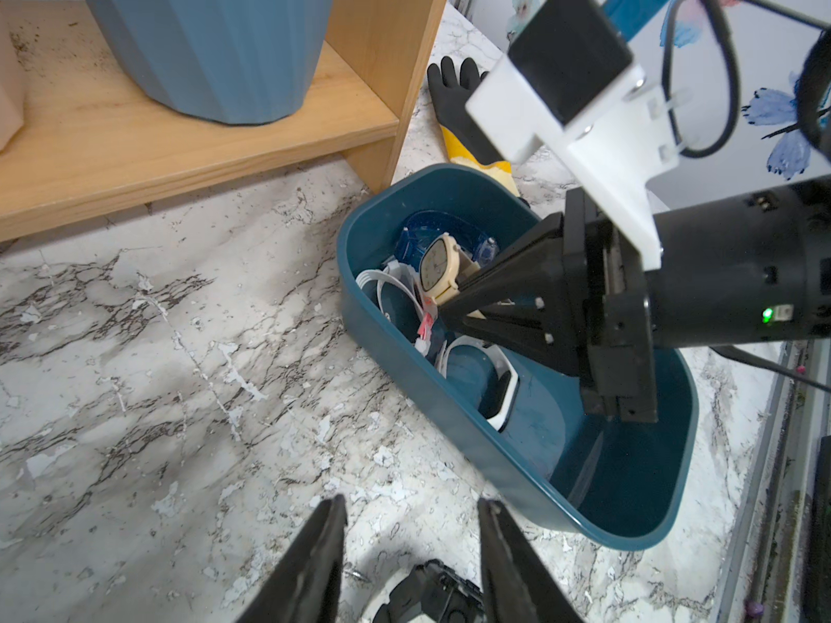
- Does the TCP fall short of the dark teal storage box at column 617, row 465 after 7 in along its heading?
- no
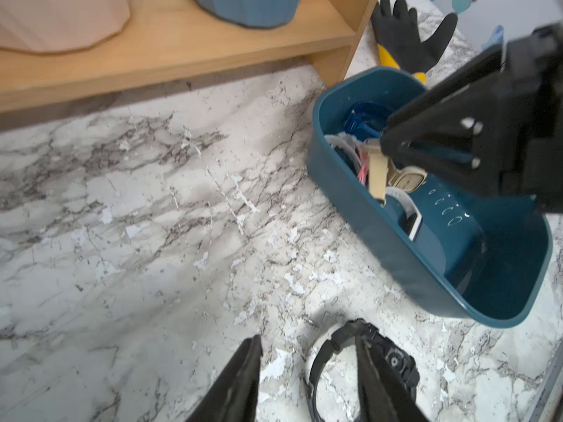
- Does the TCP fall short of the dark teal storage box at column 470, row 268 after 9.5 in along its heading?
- no
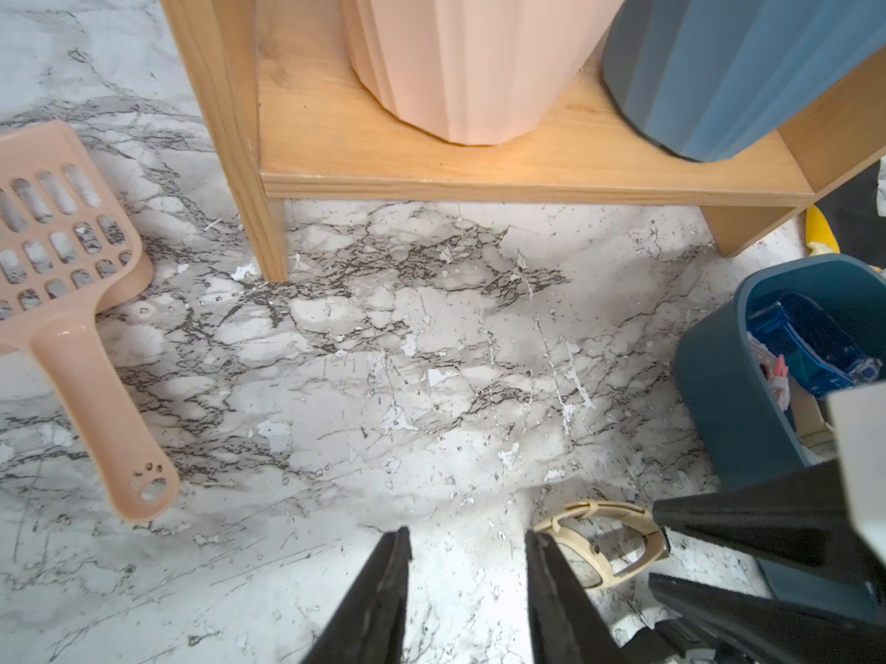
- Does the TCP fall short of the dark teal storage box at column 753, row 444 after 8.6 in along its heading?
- no
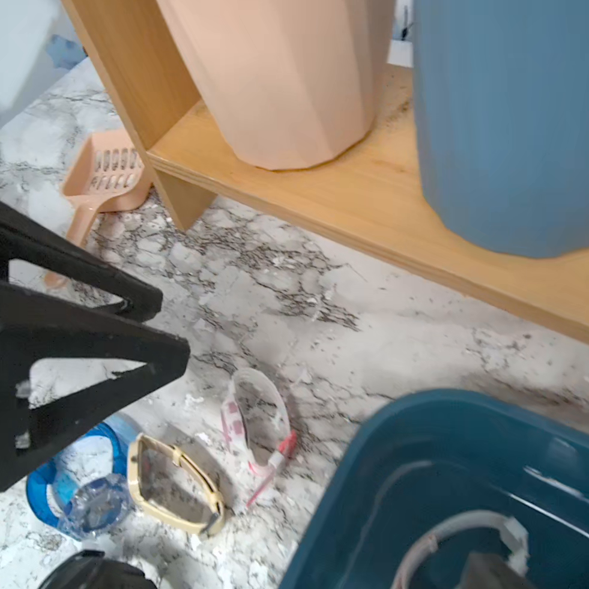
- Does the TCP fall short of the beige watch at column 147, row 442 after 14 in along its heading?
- no
